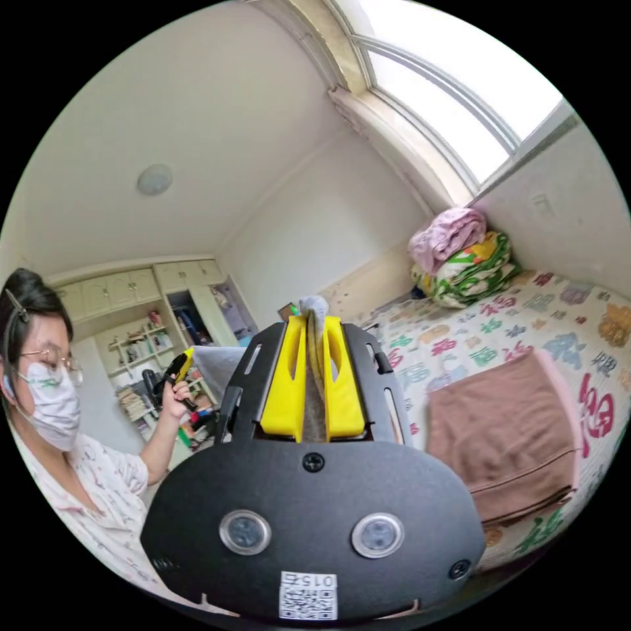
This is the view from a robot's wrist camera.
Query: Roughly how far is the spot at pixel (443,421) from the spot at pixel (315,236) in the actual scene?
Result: 392 centimeters
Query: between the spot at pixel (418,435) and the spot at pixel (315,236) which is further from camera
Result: the spot at pixel (315,236)
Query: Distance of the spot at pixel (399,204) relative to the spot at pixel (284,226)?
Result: 256 centimeters
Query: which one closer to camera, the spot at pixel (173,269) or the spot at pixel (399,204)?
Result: the spot at pixel (399,204)
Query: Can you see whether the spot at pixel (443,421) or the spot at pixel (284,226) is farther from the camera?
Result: the spot at pixel (284,226)
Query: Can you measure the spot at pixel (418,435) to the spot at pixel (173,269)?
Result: 553 centimeters
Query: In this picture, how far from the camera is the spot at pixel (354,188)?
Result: 322 centimeters
